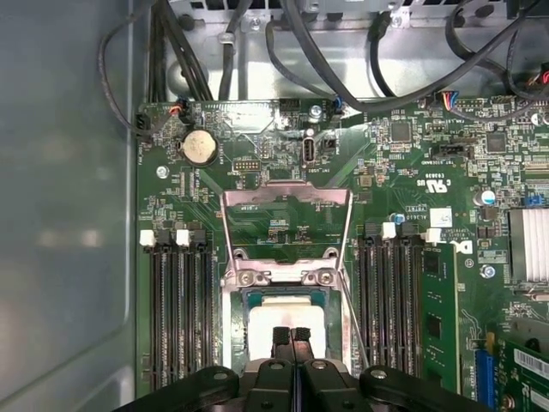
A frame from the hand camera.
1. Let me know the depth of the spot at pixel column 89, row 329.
0.160 m
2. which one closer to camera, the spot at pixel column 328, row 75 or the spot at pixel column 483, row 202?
the spot at pixel column 328, row 75
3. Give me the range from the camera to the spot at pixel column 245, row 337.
0.199 m
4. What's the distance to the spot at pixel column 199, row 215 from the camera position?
0.207 m
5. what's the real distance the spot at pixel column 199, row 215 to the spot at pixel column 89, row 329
0.082 m
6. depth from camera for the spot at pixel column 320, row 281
0.197 m
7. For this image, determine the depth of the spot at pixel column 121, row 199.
0.195 m
